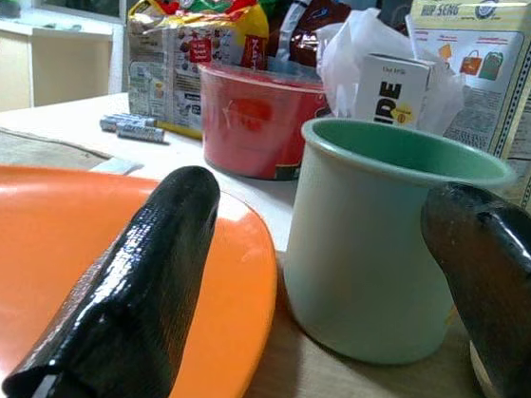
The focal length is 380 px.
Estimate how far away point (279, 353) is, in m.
0.145
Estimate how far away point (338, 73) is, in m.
0.280
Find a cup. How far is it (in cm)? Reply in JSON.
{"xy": [381, 231], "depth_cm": 12.9}
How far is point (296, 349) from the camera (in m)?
0.149
